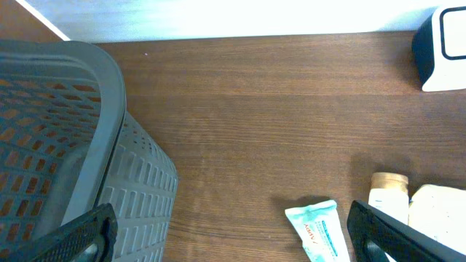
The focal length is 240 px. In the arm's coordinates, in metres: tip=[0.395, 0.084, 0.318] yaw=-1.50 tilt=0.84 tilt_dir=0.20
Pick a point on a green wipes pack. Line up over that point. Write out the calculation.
Green wipes pack: at (314, 220)
Spot straight below the gripper: (260, 221)
Error right in the image ≈ 0.083 m
Error up in the image ≈ 0.001 m
Image right, in the arm's axes = (cos(yaw), sin(yaw)) = (cos(-1.50), sin(-1.50)) = (0.071, -0.997)
Image up, in the arm's axes = (-sin(yaw), cos(yaw)) = (0.997, 0.071)
Move = error right · image right + error up · image up = 0.083 · (0.071, -0.997) + 0.001 · (0.997, 0.071) = (0.007, -0.083) m
New position = tip + move = (0.395, 0.084) + (0.007, -0.083) = (0.402, 0.001) m
Distance to move = √(0.007² + (-0.083)²) = 0.083 m
Already lined up (within 0.02 m)? 0.083 ≥ 0.02, so no
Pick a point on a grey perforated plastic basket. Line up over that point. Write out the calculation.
Grey perforated plastic basket: at (105, 174)
Spot straight below the gripper: (260, 221)
Error right in the image ≈ -0.098 m
Error up in the image ≈ 0.028 m
Image right, in the arm's axes = (cos(yaw), sin(yaw)) = (cos(-1.50), sin(-1.50)) = (0.071, -0.997)
Image up, in the arm's axes = (-sin(yaw), cos(yaw)) = (0.997, 0.071)
Move = error right · image right + error up · image up = -0.098 · (0.071, -0.997) + 0.028 · (0.997, 0.071) = (0.021, 0.100) m
New position = tip + move = (0.395, 0.084) + (0.021, 0.100) = (0.416, 0.184) m
Distance to move = √(0.021² + 0.100²) = 0.102 m
Already lined up (within 0.02 m)? 0.102 ≥ 0.02, so no
